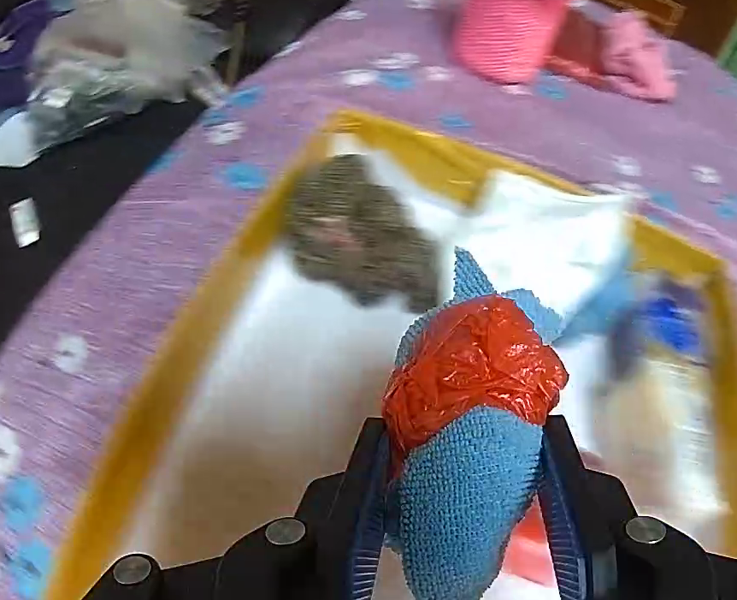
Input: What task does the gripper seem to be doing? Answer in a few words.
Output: Picking up or placing an item at the tray
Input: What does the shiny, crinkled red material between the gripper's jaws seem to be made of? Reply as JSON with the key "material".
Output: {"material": "plastic"}
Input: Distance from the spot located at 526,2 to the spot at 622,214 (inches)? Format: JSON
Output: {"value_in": 8.7}
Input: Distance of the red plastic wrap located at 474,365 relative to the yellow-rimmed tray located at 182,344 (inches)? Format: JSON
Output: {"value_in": 4.7}
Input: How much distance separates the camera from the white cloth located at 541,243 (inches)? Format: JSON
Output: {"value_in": 8.9}
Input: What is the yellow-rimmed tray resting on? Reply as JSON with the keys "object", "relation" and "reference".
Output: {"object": "yellow-rimmed tray", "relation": "on", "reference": "flowered pinkish-purple cloth"}
